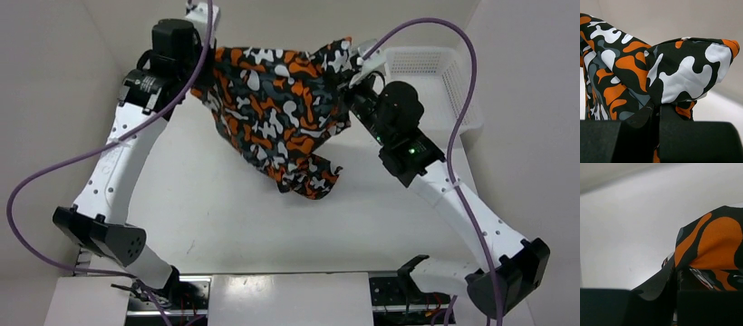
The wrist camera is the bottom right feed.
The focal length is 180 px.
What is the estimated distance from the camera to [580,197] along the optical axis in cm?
63.0

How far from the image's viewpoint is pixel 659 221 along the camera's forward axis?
0.54m

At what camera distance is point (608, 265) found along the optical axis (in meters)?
0.56

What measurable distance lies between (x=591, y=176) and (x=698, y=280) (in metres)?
0.58

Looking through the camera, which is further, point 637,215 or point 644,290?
point 637,215

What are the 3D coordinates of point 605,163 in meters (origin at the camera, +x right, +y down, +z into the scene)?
(-0.161, -0.233, 0.531)

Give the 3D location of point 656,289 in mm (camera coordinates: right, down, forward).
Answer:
(-2, 19, 80)

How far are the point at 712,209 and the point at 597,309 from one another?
1.658 ft

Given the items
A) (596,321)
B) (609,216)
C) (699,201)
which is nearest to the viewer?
(596,321)

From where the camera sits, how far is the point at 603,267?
560 millimetres

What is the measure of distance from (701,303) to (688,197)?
52.2cm

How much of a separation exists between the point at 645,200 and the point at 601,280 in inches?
10.60

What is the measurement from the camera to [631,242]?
54.9 cm

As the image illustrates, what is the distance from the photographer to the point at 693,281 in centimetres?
9.0

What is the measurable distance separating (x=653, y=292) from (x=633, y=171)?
577mm

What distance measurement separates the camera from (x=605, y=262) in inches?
22.07

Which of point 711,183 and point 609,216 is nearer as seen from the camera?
point 711,183

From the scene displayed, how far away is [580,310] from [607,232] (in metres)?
0.57

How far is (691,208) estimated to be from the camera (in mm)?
518

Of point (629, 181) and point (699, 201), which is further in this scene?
point (629, 181)

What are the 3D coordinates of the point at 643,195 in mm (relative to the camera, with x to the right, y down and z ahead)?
(-56, -152, 568)

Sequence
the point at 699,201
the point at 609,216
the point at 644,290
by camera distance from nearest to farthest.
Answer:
1. the point at 644,290
2. the point at 699,201
3. the point at 609,216

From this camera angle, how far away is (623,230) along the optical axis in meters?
0.56
